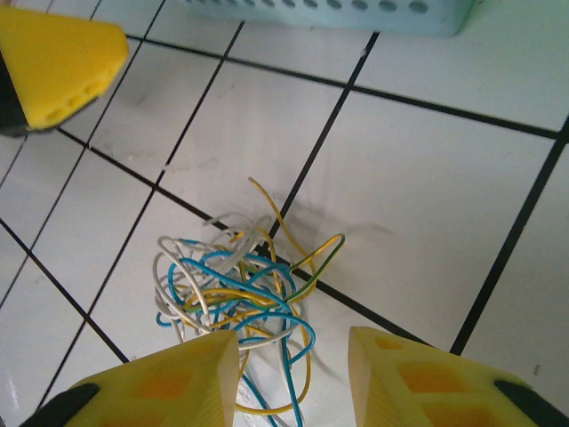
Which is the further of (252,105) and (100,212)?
(100,212)

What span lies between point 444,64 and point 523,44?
32 mm

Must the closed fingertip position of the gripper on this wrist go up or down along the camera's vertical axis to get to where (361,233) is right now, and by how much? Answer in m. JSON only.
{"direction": "up", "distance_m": 0.027}

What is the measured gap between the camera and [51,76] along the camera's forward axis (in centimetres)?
16.8

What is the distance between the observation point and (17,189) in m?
0.322

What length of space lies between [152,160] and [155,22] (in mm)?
129

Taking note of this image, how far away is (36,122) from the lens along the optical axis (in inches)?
6.70

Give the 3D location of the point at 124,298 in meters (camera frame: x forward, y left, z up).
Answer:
(0.225, 0.103, -0.052)

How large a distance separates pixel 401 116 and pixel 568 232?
0.084m

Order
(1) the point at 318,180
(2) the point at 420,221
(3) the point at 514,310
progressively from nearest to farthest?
(3) the point at 514,310, (2) the point at 420,221, (1) the point at 318,180

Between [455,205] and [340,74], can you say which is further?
[340,74]

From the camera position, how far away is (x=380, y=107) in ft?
0.584

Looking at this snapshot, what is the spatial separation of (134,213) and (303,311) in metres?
0.142

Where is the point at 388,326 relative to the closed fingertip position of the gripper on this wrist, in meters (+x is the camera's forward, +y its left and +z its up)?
(0.057, -0.043, -0.013)

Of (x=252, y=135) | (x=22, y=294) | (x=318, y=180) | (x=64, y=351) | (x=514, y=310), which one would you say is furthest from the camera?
(x=22, y=294)

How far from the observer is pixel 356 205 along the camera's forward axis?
0.170 m

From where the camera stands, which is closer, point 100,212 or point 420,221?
point 420,221

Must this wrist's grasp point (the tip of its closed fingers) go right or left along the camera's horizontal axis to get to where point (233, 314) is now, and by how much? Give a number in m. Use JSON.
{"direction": "left", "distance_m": 0.026}

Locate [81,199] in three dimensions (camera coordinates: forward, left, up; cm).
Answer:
(27.4, 15.9, 1.4)

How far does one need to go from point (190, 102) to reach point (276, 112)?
0.239 feet

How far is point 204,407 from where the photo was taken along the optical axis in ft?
0.201

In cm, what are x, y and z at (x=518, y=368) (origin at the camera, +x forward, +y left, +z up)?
(12.7, -8.5, -5.5)

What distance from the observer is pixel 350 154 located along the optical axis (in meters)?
0.179

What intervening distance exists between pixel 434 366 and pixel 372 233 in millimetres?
97

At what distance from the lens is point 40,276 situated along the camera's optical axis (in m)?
0.272

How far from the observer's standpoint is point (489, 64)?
0.521 feet

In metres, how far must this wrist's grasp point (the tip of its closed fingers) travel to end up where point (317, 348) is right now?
0.074
